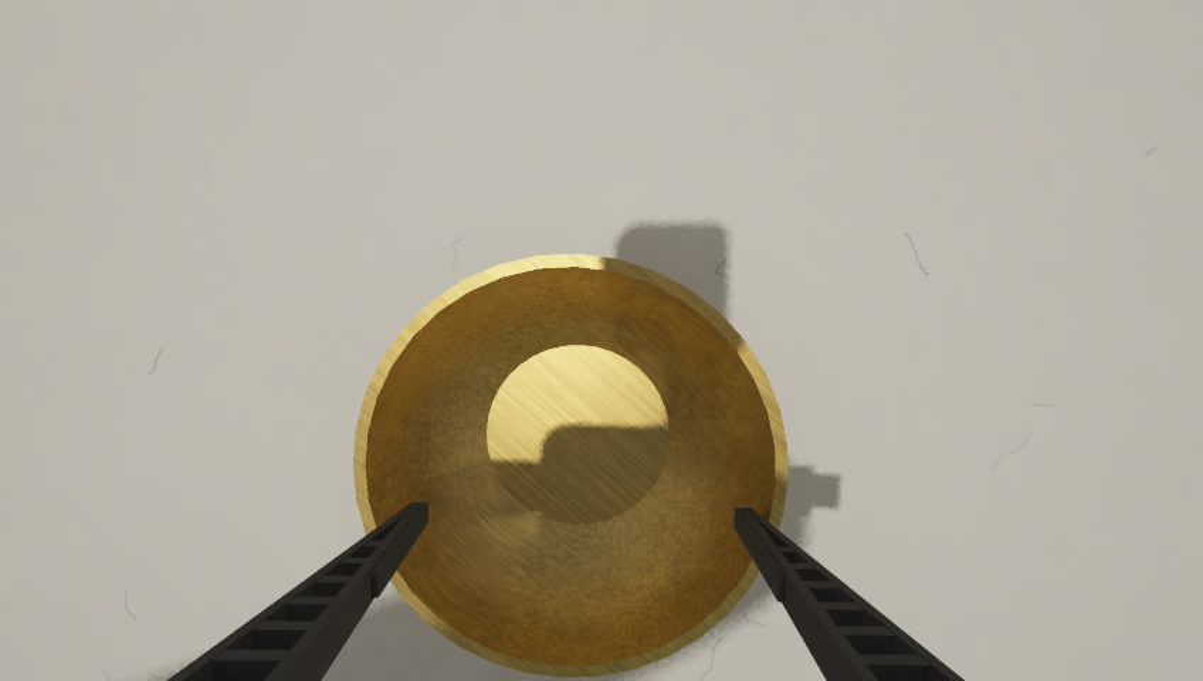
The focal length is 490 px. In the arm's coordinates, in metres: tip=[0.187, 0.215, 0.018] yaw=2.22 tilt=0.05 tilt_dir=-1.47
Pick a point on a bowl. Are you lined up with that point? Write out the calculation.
Bowl: pixel (572, 463)
Where the gripper would land: (587, 473)
Gap right in the picture ≈ -0.004 m
Gap up in the picture ≈ 0.003 m
Picture right, in the arm's axes = (cos(yaw), sin(yaw)) = (cos(2.22), sin(2.22)) = (-0.605, 0.797)
Picture up, in the arm's axes = (-sin(yaw), cos(yaw)) = (-0.797, -0.605)
Move = gap right × picture right + gap up × picture up = -0.004 × (-0.605, 0.797) + 0.003 × (-0.797, -0.605) = (0.000, -0.005) m
New position = tip + move = (0.187, 0.215) + (0.000, -0.005) = (0.187, 0.210) m
Length of the move = √(0.000² + (-0.005)²) = 0.005 m
Lined up (within 0.02 m)? 0.005 < 0.02, so yes
